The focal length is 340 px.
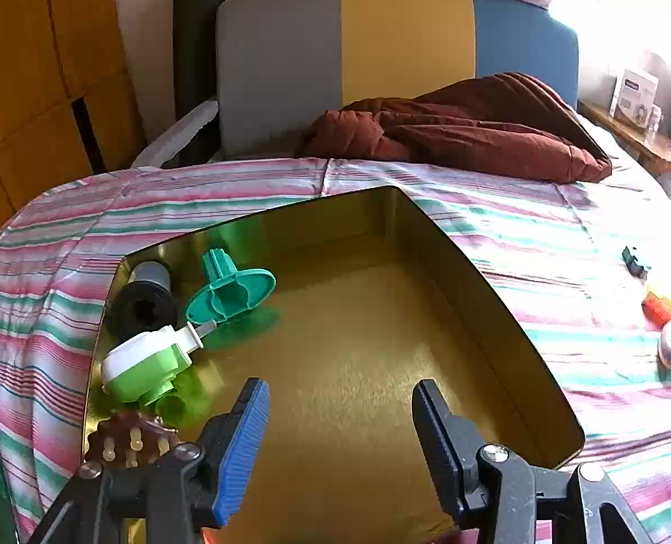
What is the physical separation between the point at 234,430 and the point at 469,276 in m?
0.201

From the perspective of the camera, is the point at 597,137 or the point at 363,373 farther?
the point at 597,137

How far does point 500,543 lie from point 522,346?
166 mm

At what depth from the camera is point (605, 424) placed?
0.596ft

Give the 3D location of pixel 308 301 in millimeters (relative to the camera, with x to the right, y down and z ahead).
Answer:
(-23, 25, 291)

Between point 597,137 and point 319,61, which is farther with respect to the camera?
point 319,61

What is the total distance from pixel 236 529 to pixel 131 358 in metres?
0.127

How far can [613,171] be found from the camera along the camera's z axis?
528 mm

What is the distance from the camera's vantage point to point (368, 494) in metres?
0.174

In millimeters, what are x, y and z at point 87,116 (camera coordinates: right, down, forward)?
(-842, -548, 854)

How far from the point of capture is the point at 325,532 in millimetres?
157

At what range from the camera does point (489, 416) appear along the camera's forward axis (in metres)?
0.202

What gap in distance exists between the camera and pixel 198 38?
34.08 inches

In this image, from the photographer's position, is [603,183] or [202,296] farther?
[603,183]

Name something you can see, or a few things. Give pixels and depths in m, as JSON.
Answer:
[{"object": "brown pillow", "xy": [464, 128], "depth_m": 0.461}, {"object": "green-and-white dispenser", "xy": [147, 363], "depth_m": 0.193}, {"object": "black roll", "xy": [143, 304], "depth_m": 0.254}, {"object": "gold tin tray", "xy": [480, 295], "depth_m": 0.226}]

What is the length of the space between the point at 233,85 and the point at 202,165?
55.5cm

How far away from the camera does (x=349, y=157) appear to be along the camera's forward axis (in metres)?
0.496

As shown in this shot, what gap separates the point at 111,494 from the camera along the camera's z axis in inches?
2.28
